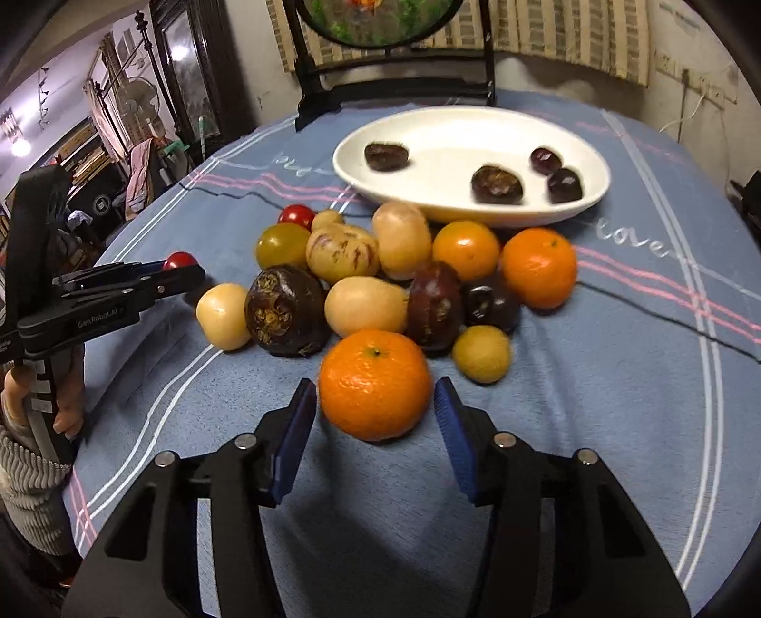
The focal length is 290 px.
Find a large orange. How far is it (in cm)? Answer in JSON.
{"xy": [374, 382], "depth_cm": 9.9}
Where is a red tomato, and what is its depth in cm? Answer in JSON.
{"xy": [180, 258], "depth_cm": 18.2}
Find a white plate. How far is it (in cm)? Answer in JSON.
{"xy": [450, 142], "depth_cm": 28.3}
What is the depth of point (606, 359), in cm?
11.4
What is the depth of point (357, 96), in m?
0.435
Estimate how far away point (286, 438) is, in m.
0.079
